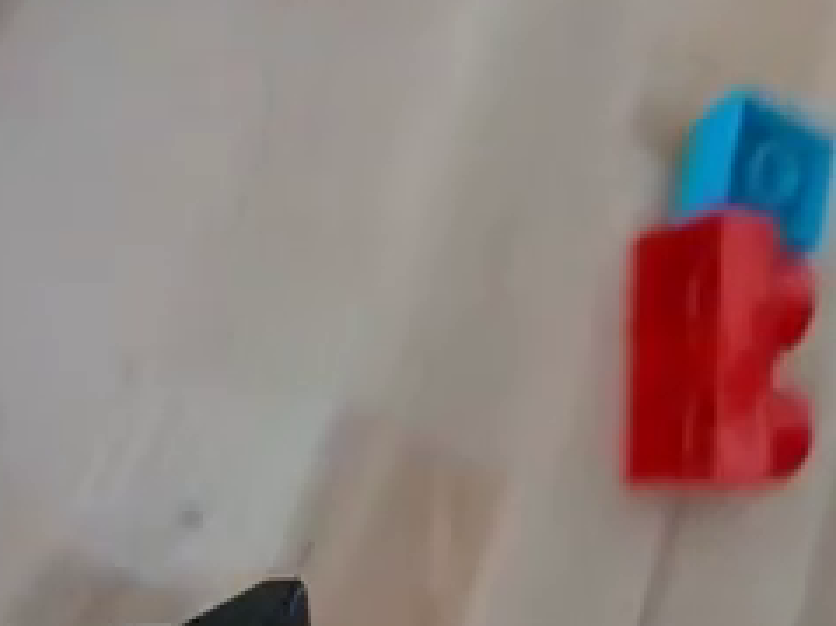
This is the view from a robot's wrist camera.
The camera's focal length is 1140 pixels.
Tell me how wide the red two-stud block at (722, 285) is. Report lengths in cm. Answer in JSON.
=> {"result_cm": 3.7}
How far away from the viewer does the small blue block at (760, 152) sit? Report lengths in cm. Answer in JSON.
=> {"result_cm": 27.6}
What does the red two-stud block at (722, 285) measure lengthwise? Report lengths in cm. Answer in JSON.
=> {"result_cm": 6.2}
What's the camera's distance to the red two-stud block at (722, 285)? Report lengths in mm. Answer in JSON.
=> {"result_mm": 255}
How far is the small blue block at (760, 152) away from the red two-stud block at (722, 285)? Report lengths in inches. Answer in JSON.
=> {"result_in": 1.7}
